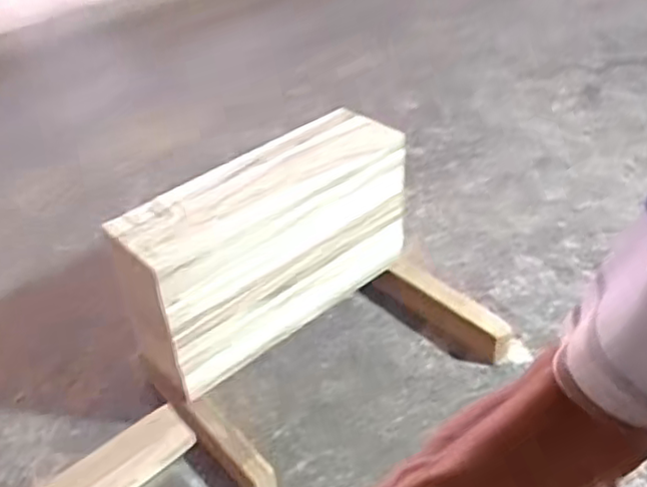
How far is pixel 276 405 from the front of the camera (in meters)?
1.487

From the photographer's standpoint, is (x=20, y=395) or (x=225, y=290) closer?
(x=225, y=290)

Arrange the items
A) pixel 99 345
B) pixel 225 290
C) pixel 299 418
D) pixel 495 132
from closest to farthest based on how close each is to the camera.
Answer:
pixel 225 290
pixel 299 418
pixel 99 345
pixel 495 132

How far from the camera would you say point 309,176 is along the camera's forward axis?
1.379 metres

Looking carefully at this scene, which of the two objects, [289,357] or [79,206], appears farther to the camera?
[79,206]

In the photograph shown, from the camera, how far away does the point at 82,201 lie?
1980 millimetres

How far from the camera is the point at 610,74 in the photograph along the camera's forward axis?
2331 mm

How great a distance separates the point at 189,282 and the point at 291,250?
0.806ft

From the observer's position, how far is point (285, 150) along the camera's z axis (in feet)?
4.648

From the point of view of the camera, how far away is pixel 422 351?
1.591 m

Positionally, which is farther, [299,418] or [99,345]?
[99,345]

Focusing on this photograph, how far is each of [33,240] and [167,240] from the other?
2.787 ft

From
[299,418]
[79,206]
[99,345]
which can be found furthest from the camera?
[79,206]

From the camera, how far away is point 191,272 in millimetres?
1241

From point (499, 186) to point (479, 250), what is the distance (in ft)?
1.027

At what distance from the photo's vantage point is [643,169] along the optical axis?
6.966 feet

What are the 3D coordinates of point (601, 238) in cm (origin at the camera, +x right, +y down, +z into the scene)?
(78.3, -1.3, 190.1)

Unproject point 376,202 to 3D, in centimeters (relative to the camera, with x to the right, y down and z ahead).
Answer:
(12.0, -9.3, 152.9)

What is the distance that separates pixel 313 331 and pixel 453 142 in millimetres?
870

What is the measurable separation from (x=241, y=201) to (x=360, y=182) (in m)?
0.274

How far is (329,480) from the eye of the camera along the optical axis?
137.4 centimetres

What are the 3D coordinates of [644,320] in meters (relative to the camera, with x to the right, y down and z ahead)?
(0.148, 0.035, 0.312)

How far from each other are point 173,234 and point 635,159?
5.149ft
